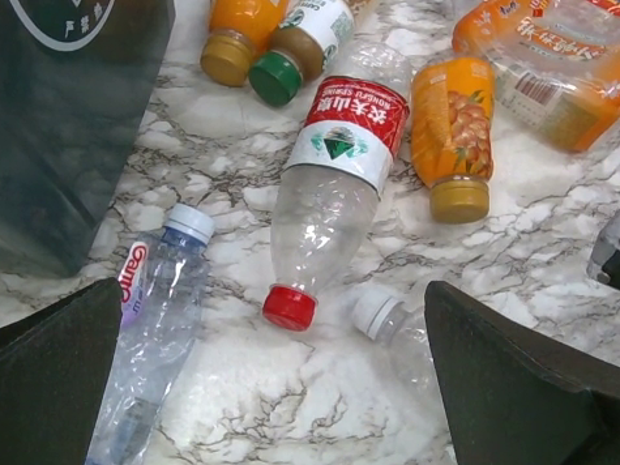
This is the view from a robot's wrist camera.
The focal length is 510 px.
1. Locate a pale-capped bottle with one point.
148,352
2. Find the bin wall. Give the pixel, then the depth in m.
4,105, 0.218 meters
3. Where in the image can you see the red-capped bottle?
330,183
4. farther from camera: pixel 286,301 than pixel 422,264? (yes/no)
no
